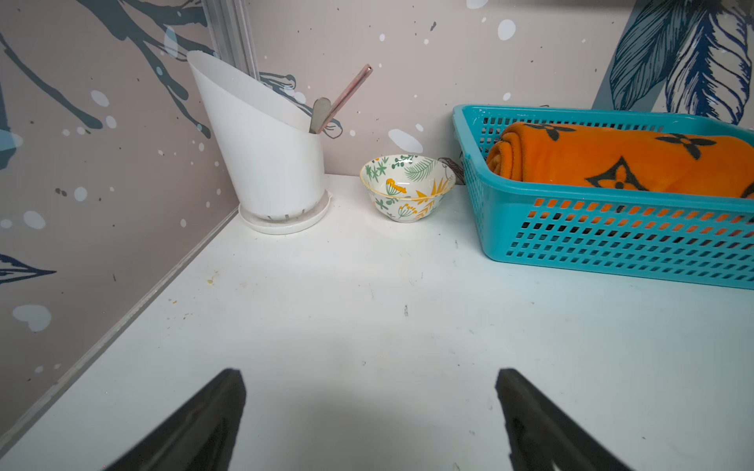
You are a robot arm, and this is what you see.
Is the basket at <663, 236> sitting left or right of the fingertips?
right
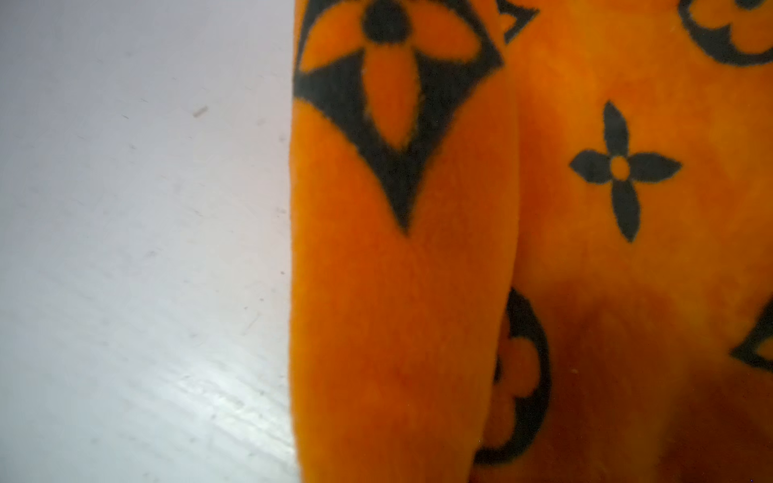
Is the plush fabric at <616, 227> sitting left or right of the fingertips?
right
